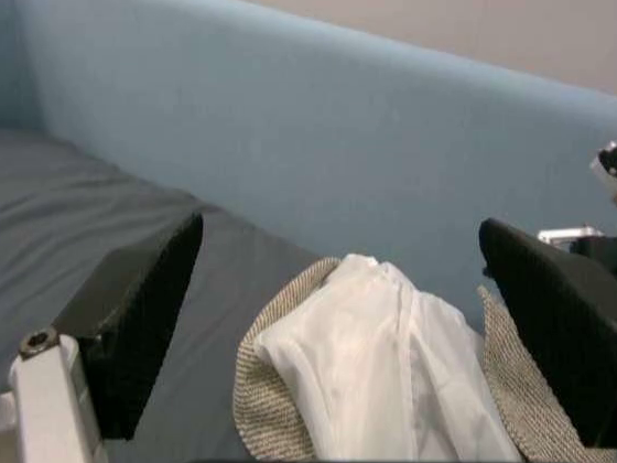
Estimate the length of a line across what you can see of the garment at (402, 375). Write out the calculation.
True size ≈ 20.6 cm
Opposite edges: (309, 432), (473, 333)
Apparent size = √((473 − 309)² + (432 − 333)²) = 192 px
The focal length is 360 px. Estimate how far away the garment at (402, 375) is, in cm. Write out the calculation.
Distance from the camera = focal length × true size ÷ apparent size = 360 × 20.6 ÷ 192 = 38.6 cm
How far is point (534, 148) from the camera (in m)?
0.655
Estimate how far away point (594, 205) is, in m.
0.640
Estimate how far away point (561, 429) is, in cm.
37.7
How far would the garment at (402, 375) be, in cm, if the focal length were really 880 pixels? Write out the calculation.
Distance from the camera = focal length × true size ÷ apparent size = 880 × 20.6 ÷ 192 = 94.4 cm
